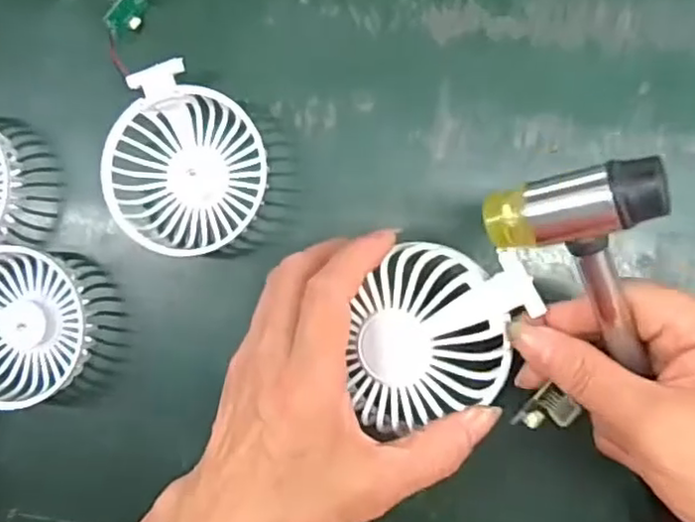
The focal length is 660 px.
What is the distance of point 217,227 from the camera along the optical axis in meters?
0.374

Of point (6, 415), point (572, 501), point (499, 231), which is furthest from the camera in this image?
point (6, 415)

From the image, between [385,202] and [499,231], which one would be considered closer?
[499,231]

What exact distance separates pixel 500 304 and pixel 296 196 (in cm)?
14.2

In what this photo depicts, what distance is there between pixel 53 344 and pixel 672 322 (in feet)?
1.048

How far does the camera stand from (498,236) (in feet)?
0.813

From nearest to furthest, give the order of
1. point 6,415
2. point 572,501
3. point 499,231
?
1. point 499,231
2. point 572,501
3. point 6,415

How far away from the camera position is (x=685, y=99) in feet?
1.177

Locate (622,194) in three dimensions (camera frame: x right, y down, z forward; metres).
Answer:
(0.091, -0.022, 0.224)

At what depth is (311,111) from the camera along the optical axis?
375mm

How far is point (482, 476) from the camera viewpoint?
0.365 m

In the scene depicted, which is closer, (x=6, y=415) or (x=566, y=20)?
(x=566, y=20)

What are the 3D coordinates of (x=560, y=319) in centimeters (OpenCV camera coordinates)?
(9.0, 2.5, 28.6)

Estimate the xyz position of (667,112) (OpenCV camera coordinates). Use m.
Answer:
(0.169, -0.078, 0.358)

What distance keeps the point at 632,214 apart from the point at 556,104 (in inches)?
6.07

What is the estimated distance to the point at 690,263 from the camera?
36.1cm

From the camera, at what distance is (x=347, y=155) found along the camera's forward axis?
0.374 metres

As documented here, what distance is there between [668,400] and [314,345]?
132mm

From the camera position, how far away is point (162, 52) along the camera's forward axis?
379 millimetres

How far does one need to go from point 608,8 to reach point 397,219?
15.9 centimetres

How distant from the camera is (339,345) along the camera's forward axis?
268 millimetres

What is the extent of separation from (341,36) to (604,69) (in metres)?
0.143
